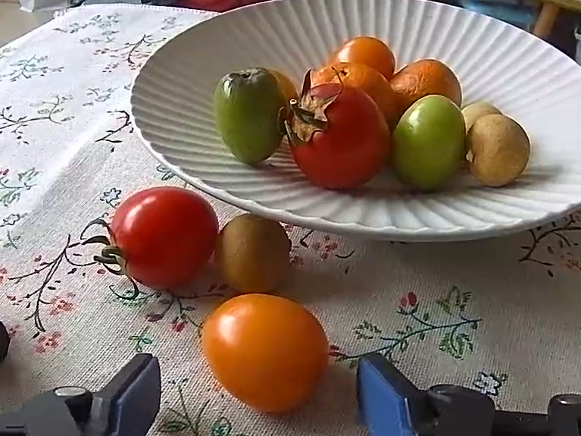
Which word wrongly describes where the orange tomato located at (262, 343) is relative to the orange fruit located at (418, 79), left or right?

right

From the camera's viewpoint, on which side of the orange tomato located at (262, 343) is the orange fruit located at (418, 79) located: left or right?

right

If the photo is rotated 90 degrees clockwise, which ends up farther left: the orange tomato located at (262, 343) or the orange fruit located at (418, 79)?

the orange tomato

